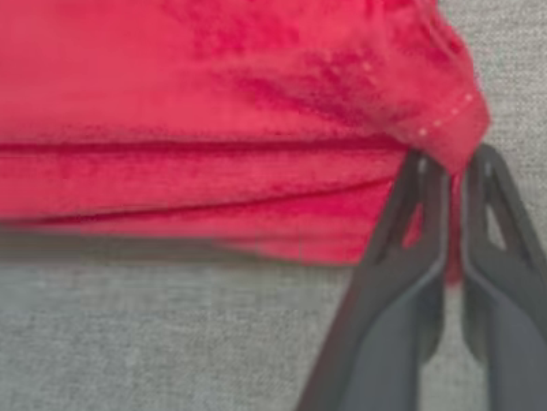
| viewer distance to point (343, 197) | 0.146 meters |
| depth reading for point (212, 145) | 0.162 meters |
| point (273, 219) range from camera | 0.155 meters |
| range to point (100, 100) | 0.177 meters |
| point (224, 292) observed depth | 0.168 meters |
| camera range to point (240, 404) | 0.162 meters |
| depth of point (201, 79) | 0.164 meters |
